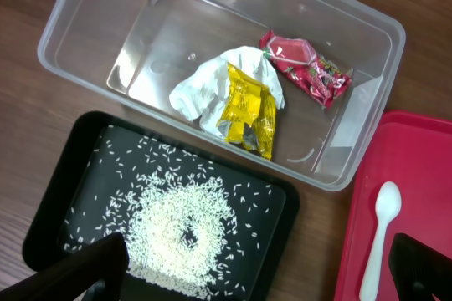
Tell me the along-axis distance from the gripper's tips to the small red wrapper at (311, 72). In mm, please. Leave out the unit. 272
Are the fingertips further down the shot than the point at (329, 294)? no
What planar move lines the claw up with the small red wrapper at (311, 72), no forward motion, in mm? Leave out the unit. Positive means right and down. [+62, -12]
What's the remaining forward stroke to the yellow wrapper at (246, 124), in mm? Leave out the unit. 226
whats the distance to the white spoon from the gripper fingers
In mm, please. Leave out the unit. 304
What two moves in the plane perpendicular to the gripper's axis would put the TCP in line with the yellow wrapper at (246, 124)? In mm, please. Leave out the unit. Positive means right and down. [-17, +39]
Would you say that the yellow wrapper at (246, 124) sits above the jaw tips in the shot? yes
